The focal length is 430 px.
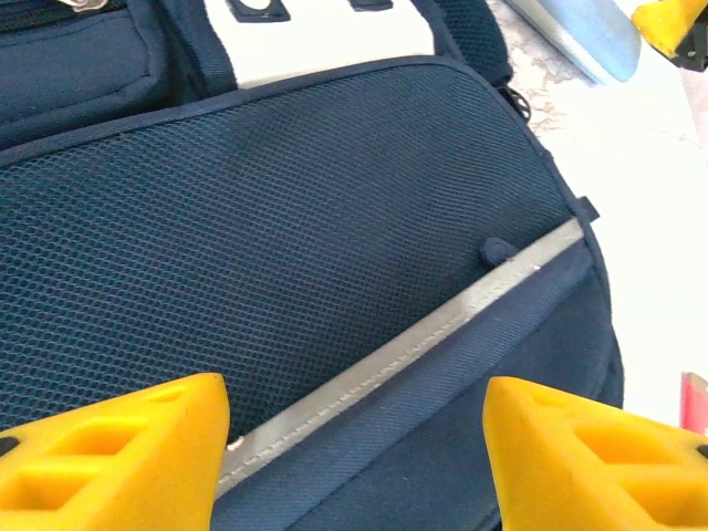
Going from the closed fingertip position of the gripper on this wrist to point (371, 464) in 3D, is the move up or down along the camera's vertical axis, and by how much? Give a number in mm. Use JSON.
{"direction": "down", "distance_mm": 29}

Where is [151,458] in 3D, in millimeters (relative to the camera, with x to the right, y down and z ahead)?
(-29, 28, 62)

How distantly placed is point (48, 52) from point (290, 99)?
0.259ft

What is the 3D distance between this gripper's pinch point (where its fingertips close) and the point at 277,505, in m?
0.042

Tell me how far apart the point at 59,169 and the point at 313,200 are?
0.245ft

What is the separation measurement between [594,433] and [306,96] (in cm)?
13.7

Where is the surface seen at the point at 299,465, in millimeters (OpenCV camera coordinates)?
(-14, 54, 116)

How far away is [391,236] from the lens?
0.157m

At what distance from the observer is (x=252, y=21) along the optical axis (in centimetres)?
16.5

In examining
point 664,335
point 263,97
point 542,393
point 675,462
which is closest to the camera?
point 675,462

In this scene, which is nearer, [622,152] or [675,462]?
[675,462]

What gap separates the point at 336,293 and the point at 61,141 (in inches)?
3.64

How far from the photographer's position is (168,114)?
0.449 feet

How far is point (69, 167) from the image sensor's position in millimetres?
121

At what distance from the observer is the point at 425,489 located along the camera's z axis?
13.1 cm

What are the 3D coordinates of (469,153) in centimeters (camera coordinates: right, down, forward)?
(5.0, -4.7, 18.4)

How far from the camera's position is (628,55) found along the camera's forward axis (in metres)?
0.418

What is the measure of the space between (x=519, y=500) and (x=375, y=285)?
8.3cm

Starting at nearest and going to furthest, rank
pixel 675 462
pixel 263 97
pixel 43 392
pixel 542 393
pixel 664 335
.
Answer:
pixel 675 462 < pixel 542 393 < pixel 43 392 < pixel 263 97 < pixel 664 335

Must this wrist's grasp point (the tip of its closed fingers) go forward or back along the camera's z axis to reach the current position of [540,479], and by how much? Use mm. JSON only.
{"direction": "back", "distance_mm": 27}

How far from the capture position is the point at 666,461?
0.061m

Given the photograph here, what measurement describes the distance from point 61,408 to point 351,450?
77 mm

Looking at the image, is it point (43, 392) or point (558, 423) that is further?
point (43, 392)

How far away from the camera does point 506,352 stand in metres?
0.152

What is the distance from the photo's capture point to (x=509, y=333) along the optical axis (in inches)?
5.97

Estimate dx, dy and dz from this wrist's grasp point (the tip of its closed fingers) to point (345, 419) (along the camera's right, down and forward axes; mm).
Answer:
(-3, 15, 29)

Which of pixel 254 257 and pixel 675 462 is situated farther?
pixel 254 257
